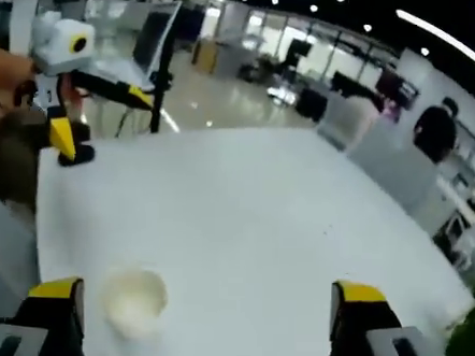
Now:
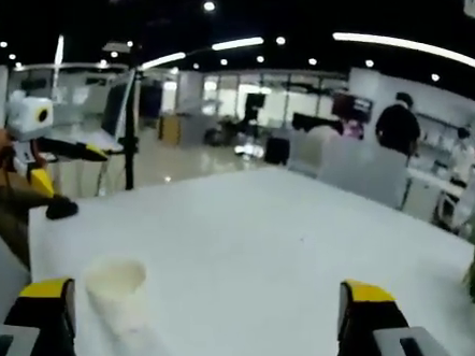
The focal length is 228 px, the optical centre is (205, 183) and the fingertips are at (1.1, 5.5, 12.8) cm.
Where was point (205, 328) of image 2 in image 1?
[213, 324]
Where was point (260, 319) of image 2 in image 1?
[267, 321]
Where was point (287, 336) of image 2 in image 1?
[288, 342]
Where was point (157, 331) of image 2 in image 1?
[165, 324]
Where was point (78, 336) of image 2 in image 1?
[87, 336]
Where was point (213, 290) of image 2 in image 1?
[226, 280]
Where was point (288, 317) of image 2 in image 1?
[293, 323]
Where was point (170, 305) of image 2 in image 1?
[181, 294]
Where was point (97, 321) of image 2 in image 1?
[107, 319]
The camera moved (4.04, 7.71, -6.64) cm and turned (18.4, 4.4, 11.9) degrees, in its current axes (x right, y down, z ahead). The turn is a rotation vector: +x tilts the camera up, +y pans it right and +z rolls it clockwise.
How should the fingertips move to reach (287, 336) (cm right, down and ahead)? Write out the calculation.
Same point in image 1: (288, 342)
Lens distortion: too large to triangulate
Depth ≈ 26.4 cm
Right of the camera ≈ 12.1 cm
Down from the camera ≈ 22.5 cm
Offset = (right, down, depth) − fingertips = (12.1, 22.5, 26.4) − (1.1, 5.5, 12.8) = (11.0, 17.0, 13.6) cm
Between the fingers? no
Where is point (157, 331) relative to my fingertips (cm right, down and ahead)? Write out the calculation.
Same point in image 1: (165, 324)
Lens distortion: large, but it has little effect on this depth
Without the rotation = (165, 324) rotated by (-18.4, -4.4, -11.9) degrees = (180, 470)
Disparity in y = 470 − 331 = 139 px
Pixels from centre = 470 − 183 = 287 px
Depth = (focal length × move down − pixels from centre × move ahead) ÷ disparity = (228 × 7.71 − 287 × (-6.64)) ÷ 139 = (1757.88 − (-1905.68)) ÷ 139 = 3663.56 ÷ 139 = 26.4 cm
Right of the camera ≈ -6.7 cm
Down from the camera ≈ 20.7 cm
Offset = (right, down, depth) − fingertips = (-6.7, 20.7, 26.4) − (1.1, 5.5, 12.8) = (-7.8, 15.2, 13.6) cm
Between the fingers? no
